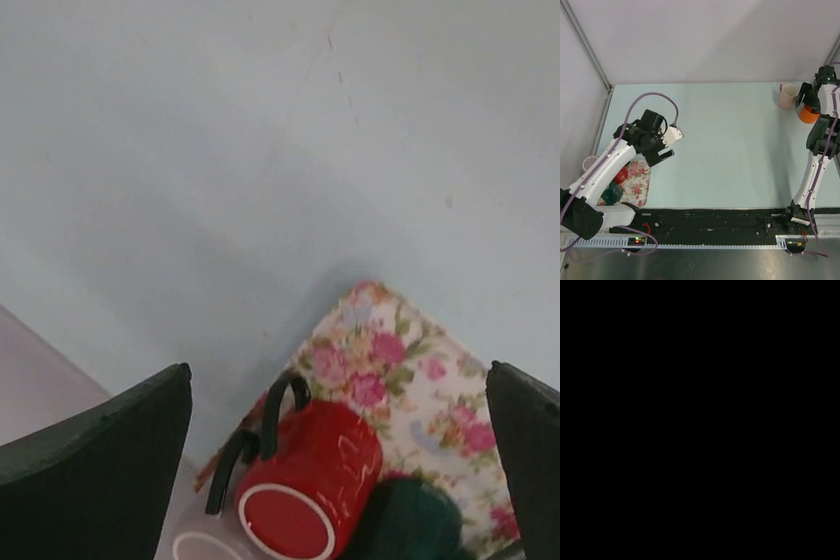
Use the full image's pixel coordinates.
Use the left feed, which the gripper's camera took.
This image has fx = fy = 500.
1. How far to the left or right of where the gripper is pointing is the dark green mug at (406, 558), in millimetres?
About 42 mm to the right.
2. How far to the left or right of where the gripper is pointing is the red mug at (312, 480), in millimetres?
About 19 mm to the left.
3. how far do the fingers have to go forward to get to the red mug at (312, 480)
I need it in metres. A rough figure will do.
Around 0.04 m to go.
